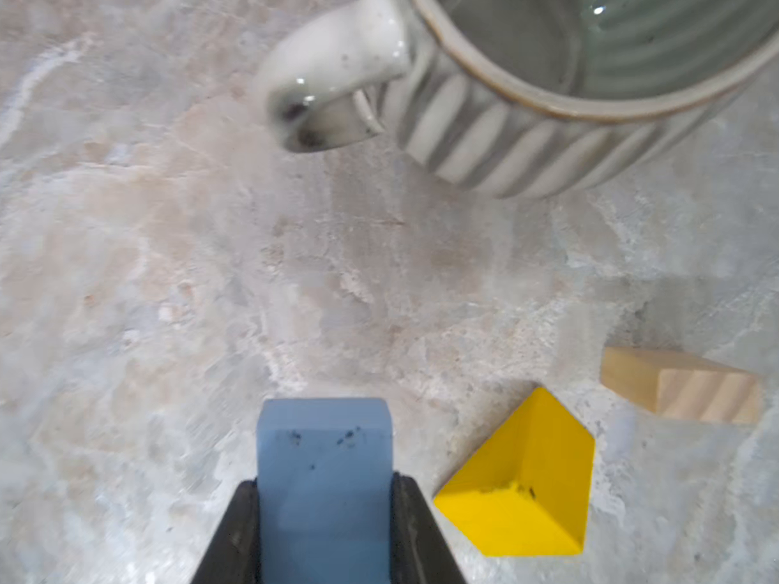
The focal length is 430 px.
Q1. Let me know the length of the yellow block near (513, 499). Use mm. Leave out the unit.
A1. 56

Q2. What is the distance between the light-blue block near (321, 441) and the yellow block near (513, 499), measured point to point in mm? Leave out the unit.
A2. 83

